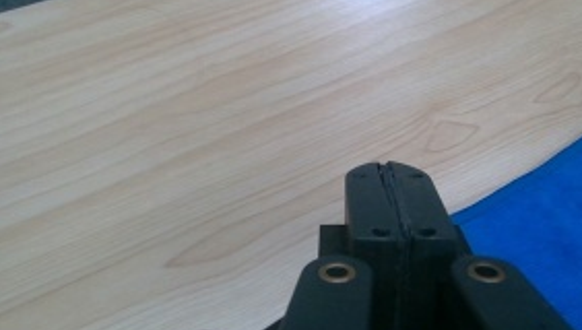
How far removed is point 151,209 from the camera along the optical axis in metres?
0.20

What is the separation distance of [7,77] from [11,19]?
1.70 inches

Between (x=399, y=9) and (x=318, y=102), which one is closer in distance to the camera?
(x=318, y=102)

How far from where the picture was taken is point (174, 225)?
7.60 inches

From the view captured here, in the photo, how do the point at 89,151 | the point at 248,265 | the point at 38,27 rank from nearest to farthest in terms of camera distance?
the point at 248,265, the point at 89,151, the point at 38,27

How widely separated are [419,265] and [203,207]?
0.13 m

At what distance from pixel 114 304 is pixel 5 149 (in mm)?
95

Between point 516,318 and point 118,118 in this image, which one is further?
point 118,118

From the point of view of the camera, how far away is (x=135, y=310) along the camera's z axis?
6.89 inches

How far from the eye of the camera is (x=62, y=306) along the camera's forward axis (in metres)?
0.18

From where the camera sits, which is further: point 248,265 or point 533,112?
point 533,112

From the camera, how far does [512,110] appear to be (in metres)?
0.22

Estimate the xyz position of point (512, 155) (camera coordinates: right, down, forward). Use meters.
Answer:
(0.107, -0.005, 0.205)

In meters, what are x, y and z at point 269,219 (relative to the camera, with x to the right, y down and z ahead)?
(-0.009, 0.023, 0.193)

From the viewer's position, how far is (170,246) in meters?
0.19

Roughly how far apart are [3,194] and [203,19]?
0.13 metres

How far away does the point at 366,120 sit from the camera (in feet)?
0.72

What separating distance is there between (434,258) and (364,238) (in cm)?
1.3

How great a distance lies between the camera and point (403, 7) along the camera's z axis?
262mm

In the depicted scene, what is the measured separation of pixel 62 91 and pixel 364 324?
219mm

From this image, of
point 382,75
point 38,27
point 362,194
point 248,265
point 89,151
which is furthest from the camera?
point 38,27

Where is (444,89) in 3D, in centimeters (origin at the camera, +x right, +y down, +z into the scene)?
(8.1, -3.9, 22.8)

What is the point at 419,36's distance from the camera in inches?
9.79
